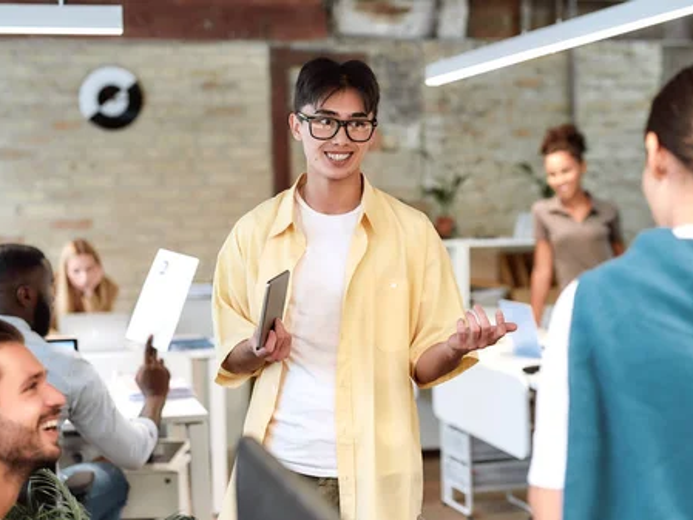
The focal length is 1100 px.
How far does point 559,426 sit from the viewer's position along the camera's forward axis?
1.30 metres

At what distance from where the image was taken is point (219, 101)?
7335mm

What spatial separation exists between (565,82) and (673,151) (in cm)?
676

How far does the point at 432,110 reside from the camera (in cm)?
767

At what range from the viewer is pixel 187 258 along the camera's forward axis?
3.16 m

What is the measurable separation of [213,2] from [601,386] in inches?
240

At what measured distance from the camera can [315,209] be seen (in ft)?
7.30

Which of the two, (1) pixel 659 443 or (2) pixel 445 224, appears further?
(2) pixel 445 224

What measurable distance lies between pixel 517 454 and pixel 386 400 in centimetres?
232

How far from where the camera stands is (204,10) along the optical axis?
699 centimetres

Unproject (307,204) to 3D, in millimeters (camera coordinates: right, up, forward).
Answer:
(-78, 113, 2234)

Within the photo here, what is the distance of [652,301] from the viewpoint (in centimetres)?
123

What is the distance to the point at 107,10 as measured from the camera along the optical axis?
4015mm

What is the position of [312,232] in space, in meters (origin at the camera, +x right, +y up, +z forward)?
(-0.07, 0.06, 2.20)

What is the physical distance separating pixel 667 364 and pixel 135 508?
251 centimetres

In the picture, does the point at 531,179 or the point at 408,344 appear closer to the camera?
the point at 408,344

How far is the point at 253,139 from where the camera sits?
740cm

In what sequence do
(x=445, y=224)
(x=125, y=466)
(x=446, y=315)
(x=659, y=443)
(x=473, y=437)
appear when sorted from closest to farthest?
(x=659, y=443)
(x=446, y=315)
(x=125, y=466)
(x=473, y=437)
(x=445, y=224)

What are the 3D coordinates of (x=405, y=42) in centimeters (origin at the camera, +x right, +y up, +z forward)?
(40, 149, 754)

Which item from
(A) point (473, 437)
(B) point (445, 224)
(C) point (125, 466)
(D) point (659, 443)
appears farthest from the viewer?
(B) point (445, 224)

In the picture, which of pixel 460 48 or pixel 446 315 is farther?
pixel 460 48

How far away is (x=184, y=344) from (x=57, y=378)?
2.23m

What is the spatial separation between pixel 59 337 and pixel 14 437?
2304mm
